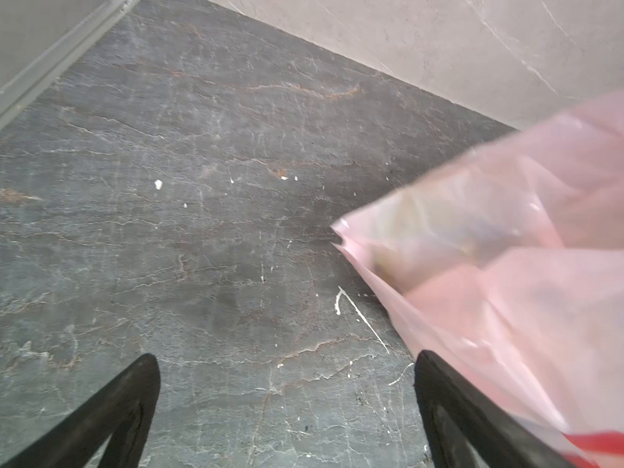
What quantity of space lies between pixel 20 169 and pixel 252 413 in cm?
27.7

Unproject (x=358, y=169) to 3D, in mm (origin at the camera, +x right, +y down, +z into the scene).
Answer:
(57, -77, 334)

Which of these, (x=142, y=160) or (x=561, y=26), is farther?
(x=561, y=26)

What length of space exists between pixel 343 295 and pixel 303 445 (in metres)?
0.115

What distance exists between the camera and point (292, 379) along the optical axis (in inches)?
8.44

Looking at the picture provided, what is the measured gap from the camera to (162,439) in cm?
17.2

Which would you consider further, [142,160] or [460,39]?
[460,39]

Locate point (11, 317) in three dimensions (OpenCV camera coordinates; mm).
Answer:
(-213, 55, 168)

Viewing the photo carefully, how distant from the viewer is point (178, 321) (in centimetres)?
20.2

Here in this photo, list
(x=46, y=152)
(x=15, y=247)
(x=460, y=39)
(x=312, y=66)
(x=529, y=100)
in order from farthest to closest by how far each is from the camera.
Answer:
(x=529, y=100), (x=460, y=39), (x=312, y=66), (x=46, y=152), (x=15, y=247)

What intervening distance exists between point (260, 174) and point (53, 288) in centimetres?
19.9

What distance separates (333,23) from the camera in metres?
0.418

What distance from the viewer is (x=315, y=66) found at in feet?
1.296

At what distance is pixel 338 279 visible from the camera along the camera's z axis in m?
0.264

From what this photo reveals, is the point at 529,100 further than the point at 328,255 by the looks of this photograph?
Yes

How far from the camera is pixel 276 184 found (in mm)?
284

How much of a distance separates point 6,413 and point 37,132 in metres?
0.221

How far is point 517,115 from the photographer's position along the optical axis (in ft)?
1.684

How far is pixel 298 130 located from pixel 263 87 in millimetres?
79

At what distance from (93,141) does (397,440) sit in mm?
372

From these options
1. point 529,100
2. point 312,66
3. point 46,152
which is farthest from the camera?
point 529,100

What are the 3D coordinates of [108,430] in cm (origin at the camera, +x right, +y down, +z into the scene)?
(-5.2, 4.7, 6.4)

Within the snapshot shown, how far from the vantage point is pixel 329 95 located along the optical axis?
37.8 centimetres
